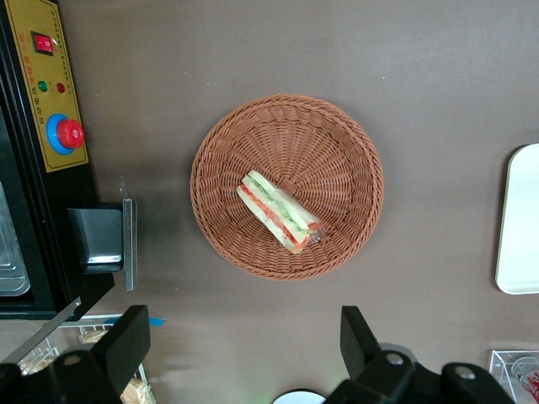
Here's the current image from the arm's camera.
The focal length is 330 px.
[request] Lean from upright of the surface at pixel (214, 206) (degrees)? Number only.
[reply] 32
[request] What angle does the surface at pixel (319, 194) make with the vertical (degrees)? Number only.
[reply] 86
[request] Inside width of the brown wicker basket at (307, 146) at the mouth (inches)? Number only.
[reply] 10.8
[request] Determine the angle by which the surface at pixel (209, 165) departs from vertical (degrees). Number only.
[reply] 31
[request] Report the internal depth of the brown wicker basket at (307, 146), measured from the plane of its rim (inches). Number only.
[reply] 1.7
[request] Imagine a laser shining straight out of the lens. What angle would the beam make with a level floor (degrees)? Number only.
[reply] 71
